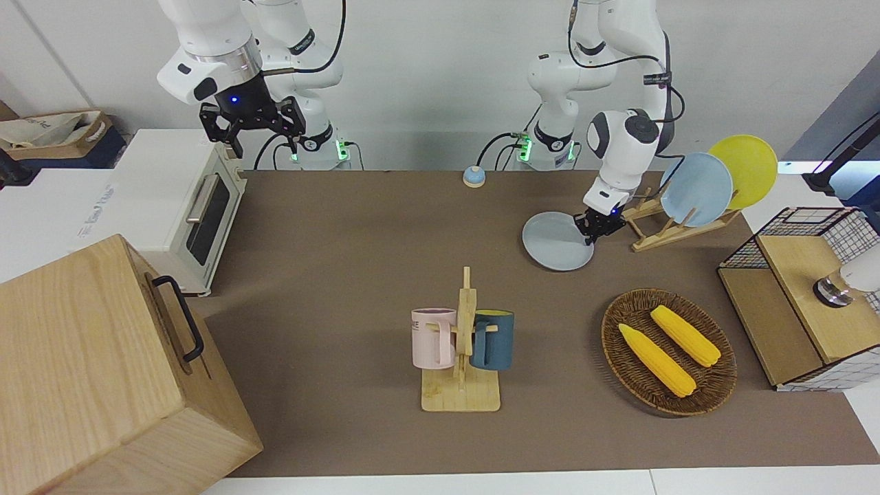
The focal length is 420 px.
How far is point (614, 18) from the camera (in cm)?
84.0
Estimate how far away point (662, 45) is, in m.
0.865
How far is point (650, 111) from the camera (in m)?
0.919
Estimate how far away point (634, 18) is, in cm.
82.9
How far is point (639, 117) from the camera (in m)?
0.842
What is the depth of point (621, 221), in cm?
103.2
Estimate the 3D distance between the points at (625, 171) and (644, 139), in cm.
7.3
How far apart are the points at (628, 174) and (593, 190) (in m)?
0.078
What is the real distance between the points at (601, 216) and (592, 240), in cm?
12.0
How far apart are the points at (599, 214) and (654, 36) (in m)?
0.381
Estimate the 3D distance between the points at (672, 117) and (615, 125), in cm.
14.2
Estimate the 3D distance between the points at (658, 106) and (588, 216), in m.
0.278
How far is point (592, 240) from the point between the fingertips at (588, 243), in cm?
2.2
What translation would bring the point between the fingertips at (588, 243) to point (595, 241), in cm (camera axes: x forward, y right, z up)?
-2.1, 1.0, 0.3
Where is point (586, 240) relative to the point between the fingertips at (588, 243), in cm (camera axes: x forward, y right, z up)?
-1.9, -1.4, 0.5
